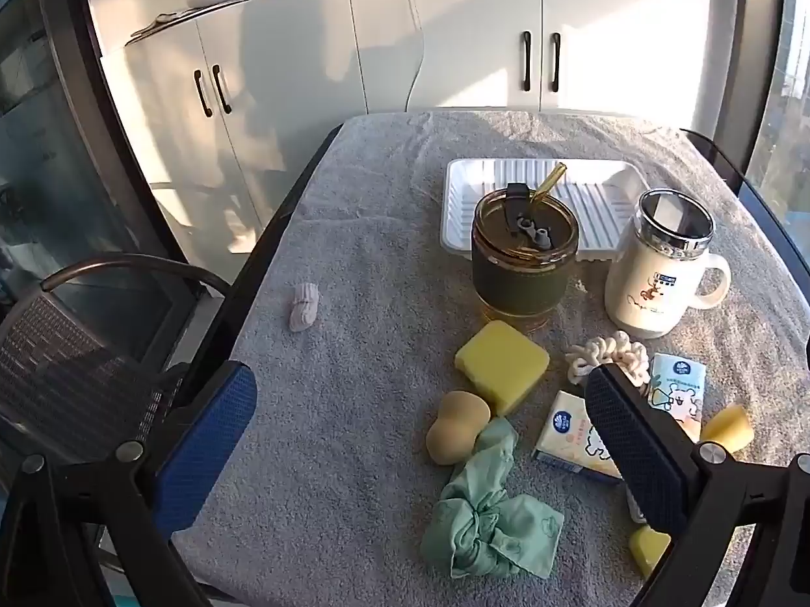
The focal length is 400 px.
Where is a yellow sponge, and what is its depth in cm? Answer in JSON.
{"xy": [500, 368], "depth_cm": 30.9}
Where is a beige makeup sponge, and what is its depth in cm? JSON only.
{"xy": [456, 426], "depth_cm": 27.0}
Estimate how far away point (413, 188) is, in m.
0.559
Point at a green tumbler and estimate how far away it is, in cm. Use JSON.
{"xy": [524, 259], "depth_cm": 29.1}
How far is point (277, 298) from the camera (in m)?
0.421
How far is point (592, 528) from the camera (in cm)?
22.0
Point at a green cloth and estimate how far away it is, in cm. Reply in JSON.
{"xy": [486, 520], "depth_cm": 21.1}
